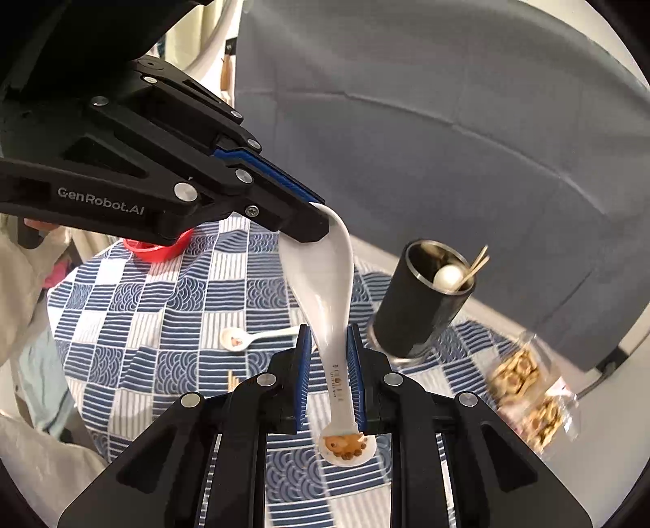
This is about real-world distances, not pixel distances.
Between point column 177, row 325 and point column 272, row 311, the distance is 166 mm.
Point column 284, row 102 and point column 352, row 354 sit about 586 mm from each other.
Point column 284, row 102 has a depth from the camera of 485 mm.
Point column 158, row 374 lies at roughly 286 mm from the camera.
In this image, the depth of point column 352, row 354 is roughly 98 mm.
